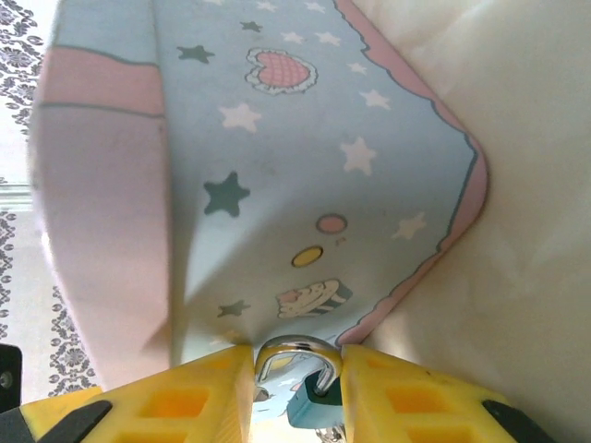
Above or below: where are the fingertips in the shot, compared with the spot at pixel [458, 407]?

Above

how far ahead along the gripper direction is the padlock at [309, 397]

Approx. 0.7 centimeters

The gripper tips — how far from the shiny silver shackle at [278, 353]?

Approx. 0.7 centimeters

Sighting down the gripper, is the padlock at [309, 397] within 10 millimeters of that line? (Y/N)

N

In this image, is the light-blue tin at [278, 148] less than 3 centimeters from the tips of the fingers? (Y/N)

N

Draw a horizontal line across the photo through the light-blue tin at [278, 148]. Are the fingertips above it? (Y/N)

N

